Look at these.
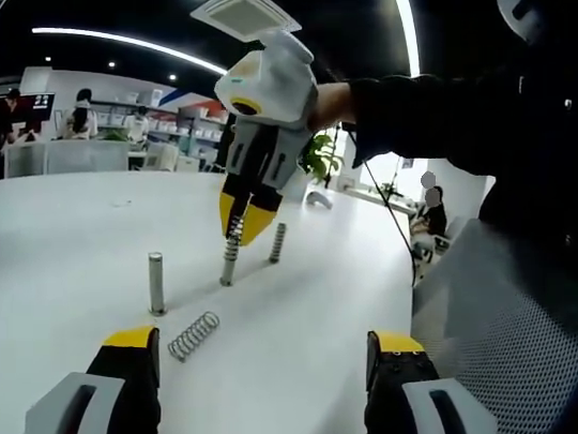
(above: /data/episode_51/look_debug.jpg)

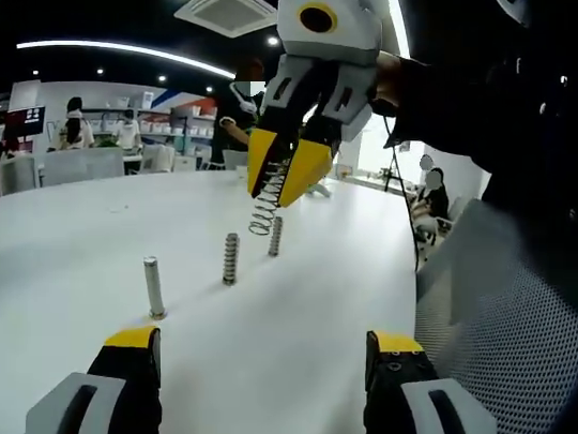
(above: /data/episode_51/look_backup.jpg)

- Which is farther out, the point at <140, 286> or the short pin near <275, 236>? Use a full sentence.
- Of the point at <140, 286> and the short pin near <275, 236>, the camera is farther from the short pin near <275, 236>.
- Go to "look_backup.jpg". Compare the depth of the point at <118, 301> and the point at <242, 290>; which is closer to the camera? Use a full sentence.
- Of the two, the point at <118, 301> and the point at <242, 290>, the one nearest the camera is the point at <118, 301>.
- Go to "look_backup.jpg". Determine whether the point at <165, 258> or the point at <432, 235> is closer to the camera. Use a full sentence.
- Looking at the point at <165, 258> and the point at <432, 235>, the camera sits closer to the point at <165, 258>.
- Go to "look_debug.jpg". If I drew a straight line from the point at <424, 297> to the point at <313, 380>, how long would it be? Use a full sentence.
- The actual distance between the point at <424, 297> and the point at <313, 380> is close to 0.255 metres.
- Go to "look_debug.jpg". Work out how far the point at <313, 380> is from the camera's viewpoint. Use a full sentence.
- Measured from the camera, the point at <313, 380> is 0.138 metres away.
